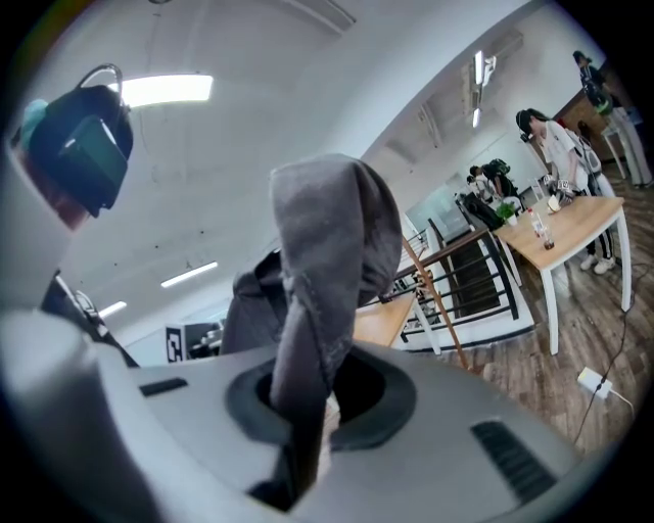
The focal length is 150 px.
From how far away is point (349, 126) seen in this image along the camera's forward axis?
1322 mm

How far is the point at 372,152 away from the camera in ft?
4.49

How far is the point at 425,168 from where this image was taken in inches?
192.33

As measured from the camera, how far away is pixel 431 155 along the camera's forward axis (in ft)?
14.56

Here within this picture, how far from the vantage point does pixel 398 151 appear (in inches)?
154.41

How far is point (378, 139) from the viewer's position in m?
1.21

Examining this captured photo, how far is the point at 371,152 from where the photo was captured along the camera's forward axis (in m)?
1.37

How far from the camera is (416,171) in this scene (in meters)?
5.20

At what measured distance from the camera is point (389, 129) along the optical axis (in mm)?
1115
